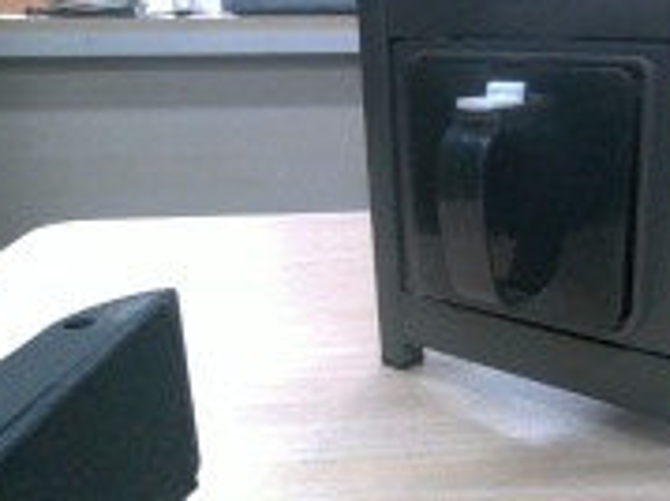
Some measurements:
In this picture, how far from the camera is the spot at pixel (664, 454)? Approximately 218 mm.
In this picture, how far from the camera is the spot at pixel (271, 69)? Approximately 1582 mm.
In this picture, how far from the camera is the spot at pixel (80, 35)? Approximately 1562 mm.
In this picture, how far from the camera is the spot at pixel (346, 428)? Approximately 249 mm.
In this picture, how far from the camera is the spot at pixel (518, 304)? Approximately 214 mm.
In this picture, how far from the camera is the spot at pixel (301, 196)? Approximately 1648 mm.
